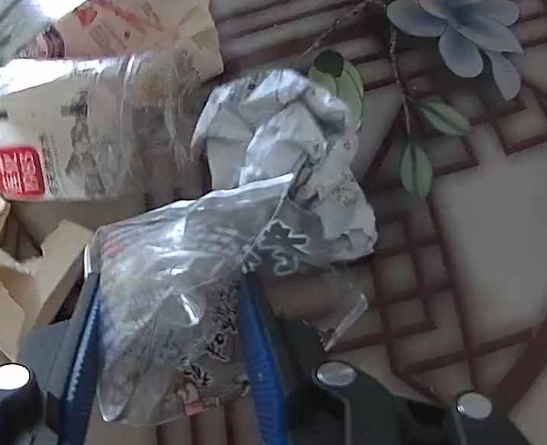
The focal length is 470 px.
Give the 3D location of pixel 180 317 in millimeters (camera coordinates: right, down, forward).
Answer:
(-22, 23, 110)

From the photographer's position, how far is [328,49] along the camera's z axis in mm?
227

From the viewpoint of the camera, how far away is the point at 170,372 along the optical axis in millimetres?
109

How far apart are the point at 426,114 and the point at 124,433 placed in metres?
0.186

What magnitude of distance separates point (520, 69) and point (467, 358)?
13.4cm

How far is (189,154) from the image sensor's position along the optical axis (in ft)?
0.605

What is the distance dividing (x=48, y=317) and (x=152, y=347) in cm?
11.1

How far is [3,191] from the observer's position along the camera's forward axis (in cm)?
18.1

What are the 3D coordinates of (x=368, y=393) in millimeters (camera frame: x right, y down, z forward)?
(18, 30, 79)

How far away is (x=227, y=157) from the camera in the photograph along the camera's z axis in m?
0.169

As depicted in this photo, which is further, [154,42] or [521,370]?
[154,42]

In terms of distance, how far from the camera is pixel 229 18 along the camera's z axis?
9.92 inches

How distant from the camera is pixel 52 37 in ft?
0.658

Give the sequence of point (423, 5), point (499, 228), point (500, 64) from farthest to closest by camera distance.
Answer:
point (423, 5) → point (500, 64) → point (499, 228)

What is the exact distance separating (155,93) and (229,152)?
0.038 m

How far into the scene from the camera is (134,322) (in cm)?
10.8

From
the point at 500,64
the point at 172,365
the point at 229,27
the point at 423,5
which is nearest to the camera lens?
the point at 172,365

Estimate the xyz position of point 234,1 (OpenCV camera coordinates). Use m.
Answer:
(-0.019, -0.130, 0.257)

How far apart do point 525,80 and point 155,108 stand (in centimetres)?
17.0

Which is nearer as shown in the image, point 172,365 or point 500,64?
point 172,365

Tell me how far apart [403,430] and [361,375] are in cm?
1.3

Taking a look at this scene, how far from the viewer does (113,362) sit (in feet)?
0.333

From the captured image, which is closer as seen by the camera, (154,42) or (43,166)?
(43,166)
